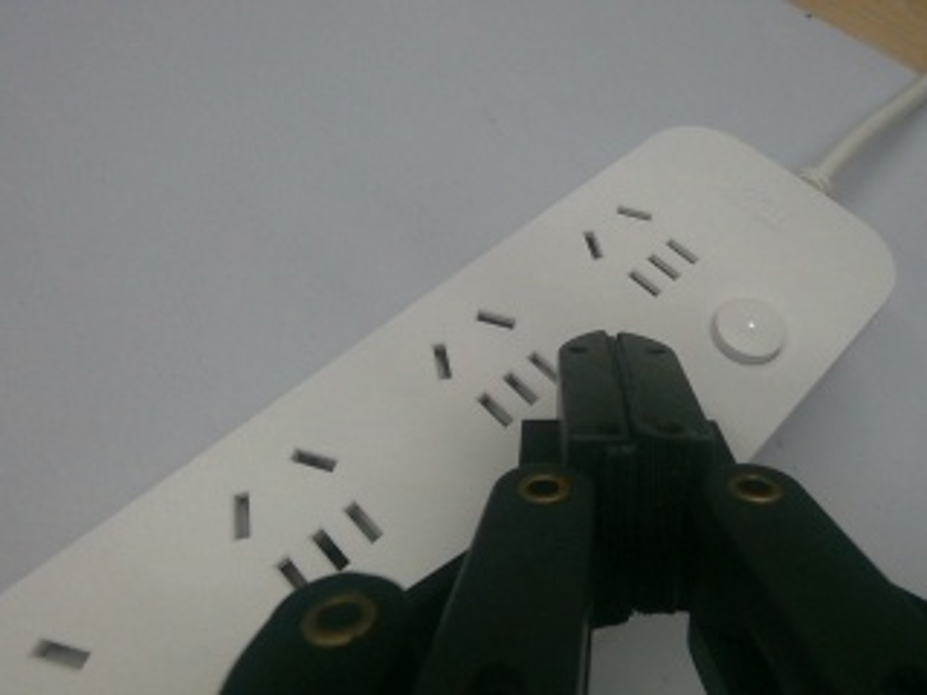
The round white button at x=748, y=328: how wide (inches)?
Approximately 0.6 inches.
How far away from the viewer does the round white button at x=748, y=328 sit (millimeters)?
Approximately 126 millimeters.
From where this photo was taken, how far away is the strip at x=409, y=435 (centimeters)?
Approximately 11.0 centimeters.
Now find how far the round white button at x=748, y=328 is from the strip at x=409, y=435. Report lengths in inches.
Approximately 2.7 inches.
